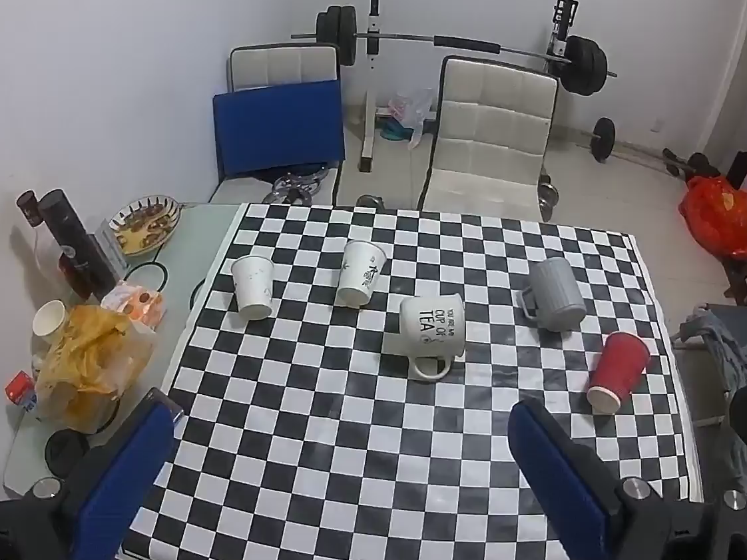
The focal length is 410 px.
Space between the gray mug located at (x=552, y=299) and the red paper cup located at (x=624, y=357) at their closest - 2.2 in
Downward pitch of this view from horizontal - 50 degrees
